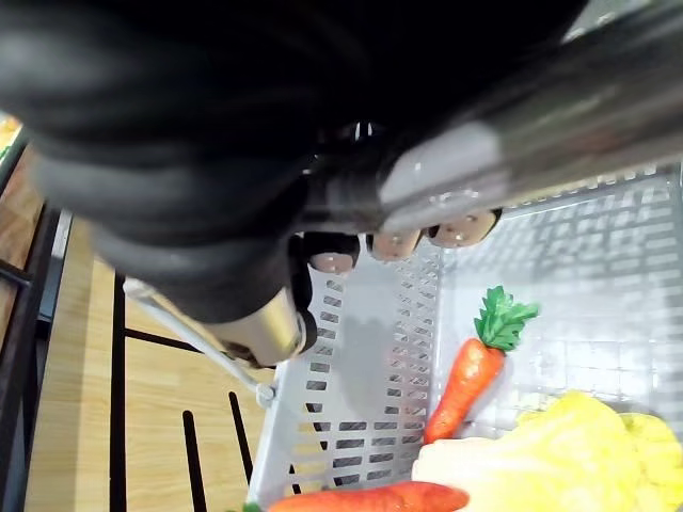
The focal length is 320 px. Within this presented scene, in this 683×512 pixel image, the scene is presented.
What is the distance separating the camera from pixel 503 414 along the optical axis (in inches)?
10.87

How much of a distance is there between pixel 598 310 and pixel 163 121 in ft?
1.071

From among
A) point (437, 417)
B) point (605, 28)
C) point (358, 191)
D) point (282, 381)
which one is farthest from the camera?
point (437, 417)

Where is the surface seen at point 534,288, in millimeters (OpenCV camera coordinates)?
(184, 18, 295)

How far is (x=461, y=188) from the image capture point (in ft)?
0.189

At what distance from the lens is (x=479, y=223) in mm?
94

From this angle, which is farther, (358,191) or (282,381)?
(282,381)

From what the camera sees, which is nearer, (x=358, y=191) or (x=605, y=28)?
(x=605, y=28)

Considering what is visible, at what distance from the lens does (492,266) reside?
1.069 feet

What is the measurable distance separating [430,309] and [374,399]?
0.117m

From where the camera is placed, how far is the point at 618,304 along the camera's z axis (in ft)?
0.830

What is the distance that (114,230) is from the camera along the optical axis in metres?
0.055

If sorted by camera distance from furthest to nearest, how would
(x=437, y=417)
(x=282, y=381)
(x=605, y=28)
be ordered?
(x=437, y=417)
(x=282, y=381)
(x=605, y=28)

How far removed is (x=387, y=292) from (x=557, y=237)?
168mm

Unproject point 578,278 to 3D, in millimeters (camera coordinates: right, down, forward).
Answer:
(211, 9, 275)

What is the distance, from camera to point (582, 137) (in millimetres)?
44

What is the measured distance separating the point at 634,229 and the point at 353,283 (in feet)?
0.768

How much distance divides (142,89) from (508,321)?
316mm

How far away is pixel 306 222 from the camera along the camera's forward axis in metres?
0.084

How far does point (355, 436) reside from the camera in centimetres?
24.8

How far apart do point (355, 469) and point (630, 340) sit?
0.230m

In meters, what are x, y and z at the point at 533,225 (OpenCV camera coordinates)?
(0.198, -0.043, 0.319)

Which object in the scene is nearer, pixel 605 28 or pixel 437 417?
pixel 605 28
